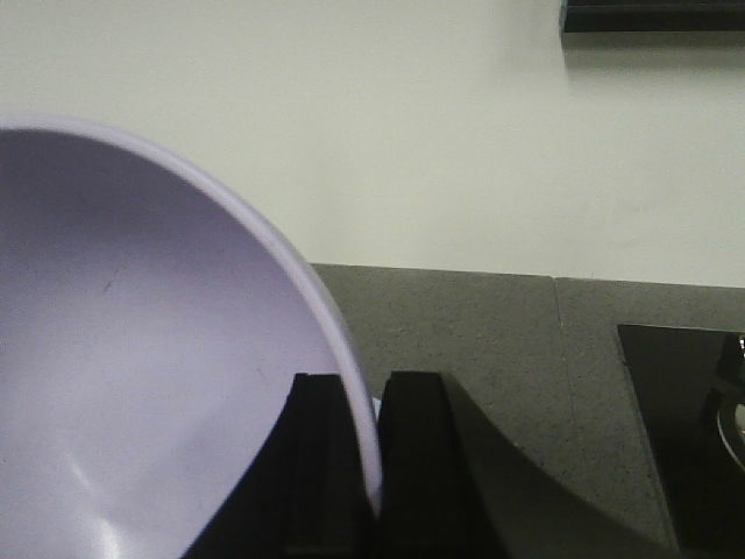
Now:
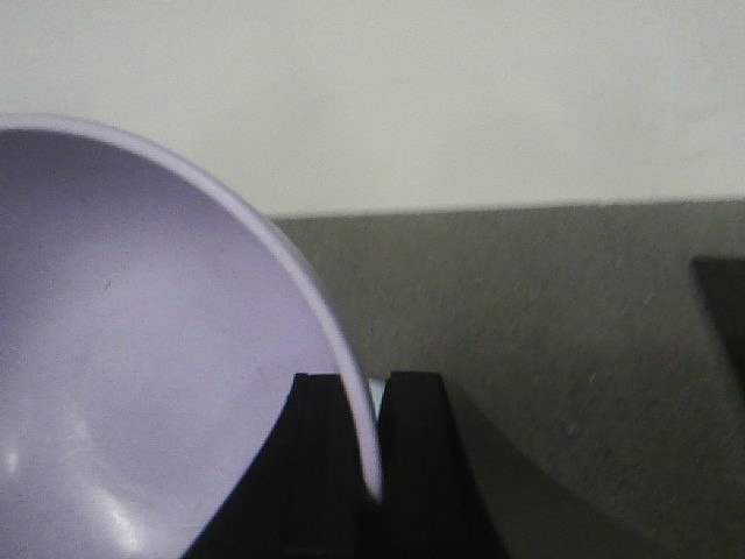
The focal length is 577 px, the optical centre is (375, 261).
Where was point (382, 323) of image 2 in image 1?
[367, 353]
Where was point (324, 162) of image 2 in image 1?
[327, 218]
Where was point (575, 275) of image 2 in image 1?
[528, 329]
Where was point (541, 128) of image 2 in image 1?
[508, 210]
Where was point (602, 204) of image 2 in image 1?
[552, 277]
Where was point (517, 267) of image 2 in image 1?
[481, 319]
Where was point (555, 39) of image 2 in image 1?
[524, 143]
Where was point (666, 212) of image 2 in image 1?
[602, 289]
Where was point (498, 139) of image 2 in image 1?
[474, 215]
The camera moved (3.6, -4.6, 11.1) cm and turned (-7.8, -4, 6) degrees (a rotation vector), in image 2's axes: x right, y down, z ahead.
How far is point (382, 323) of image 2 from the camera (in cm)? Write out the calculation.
In image 1: (367, 353)
Lens distortion: small
Corrected for the turn = (367, 353) rotated by (7.8, 4, -6) degrees = (413, 272)
Disparity in y = 272 - 323 = -51 px
Pixels from centre = 272 - 261 = 11 px
Depth = (focal length · move down - pixels from centre · move ahead) / disparity = (577 · (-4.6) - 11 · 11.1) / (-51) = (-2654.2 - 122.1) / (-51) = -2776.3 / (-51) = 54.4 cm
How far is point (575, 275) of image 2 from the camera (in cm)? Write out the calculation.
In image 1: (528, 329)
Lens distortion: small
Corrected for the turn = (528, 329) rotated by (7.8, 4, -6) degrees = (573, 232)
Disparity in y = 232 - 275 = -43 px
Pixels from centre = 232 - 261 = -29 px
Depth = (focal length · move down - pixels from centre · move ahead) / disparity = (577 · (-4.6) - (-29) · 11.1) / (-43) = (-2654.2 - (-321.9)) / (-43) = -2332.3 / (-43) = 54.2 cm
